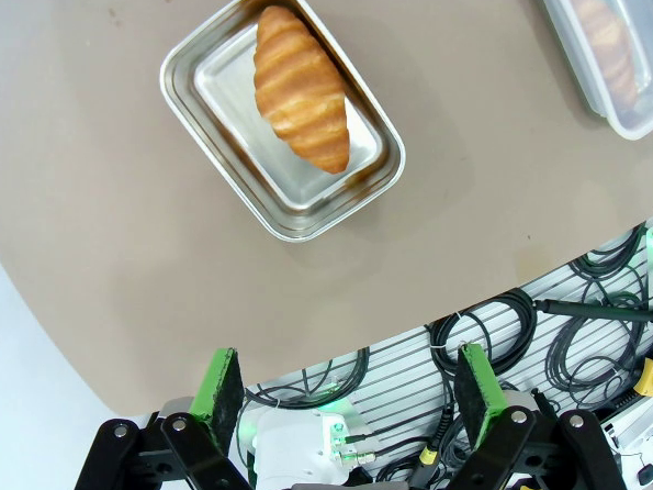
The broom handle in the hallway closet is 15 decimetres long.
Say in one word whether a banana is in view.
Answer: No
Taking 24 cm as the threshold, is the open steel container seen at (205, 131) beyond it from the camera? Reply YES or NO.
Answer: YES.
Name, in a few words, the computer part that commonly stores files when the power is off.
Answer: A hard drive or SSD
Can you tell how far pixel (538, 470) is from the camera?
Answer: 8.5 cm.
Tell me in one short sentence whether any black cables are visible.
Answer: Yes, several black cables are visible.
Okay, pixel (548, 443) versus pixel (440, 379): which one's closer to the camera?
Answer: Pixel (548, 443).
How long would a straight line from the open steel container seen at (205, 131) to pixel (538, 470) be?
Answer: 33.0 cm.
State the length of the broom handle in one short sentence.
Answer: The broom handle is 15 decimetres long.
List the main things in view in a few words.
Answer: Croissant, metal tray, plastic container, table, cables, gripper
